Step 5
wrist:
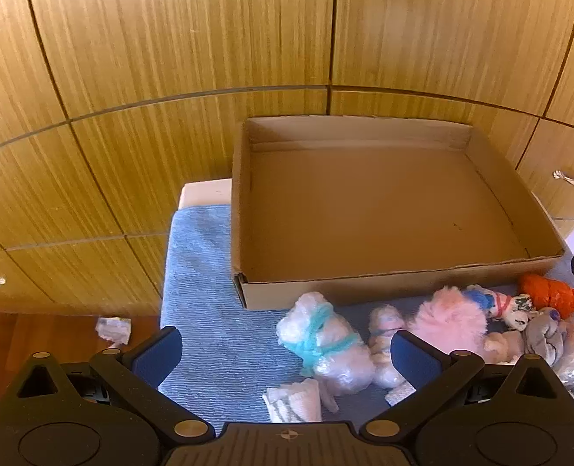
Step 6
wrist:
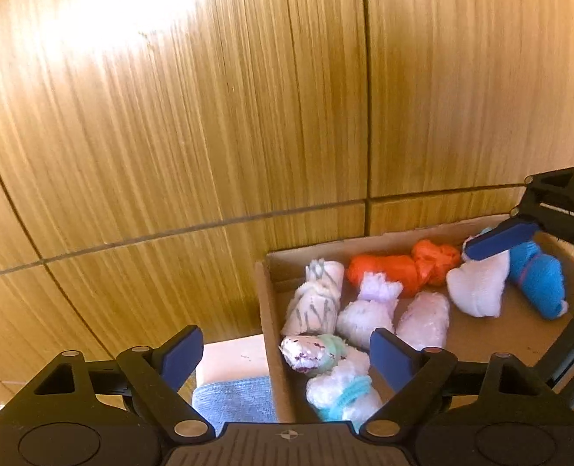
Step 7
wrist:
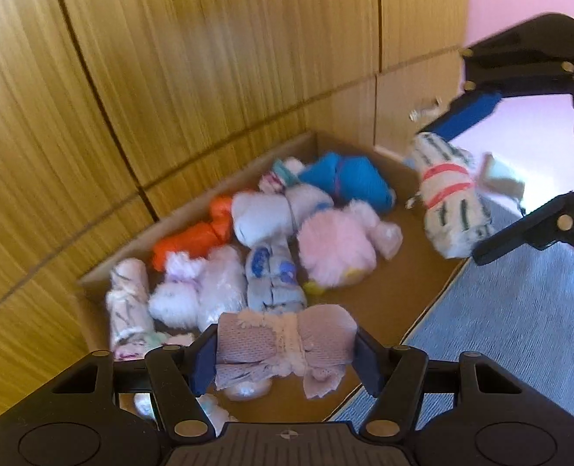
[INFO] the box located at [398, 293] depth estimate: 23 centimetres
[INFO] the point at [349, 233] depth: 24 centimetres
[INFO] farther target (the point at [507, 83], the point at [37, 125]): The point at [37, 125]
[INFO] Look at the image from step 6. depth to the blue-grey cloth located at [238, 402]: 23 centimetres
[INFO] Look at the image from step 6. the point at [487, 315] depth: 25 centimetres
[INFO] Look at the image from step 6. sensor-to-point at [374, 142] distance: 28 centimetres
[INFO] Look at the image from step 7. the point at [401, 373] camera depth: 8 centimetres
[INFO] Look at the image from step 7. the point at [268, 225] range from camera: 26 centimetres
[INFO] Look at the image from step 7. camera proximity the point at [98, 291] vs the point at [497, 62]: The point at [497, 62]
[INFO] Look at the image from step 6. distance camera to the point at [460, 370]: 8 centimetres
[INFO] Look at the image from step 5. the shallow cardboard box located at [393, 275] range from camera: 20 centimetres
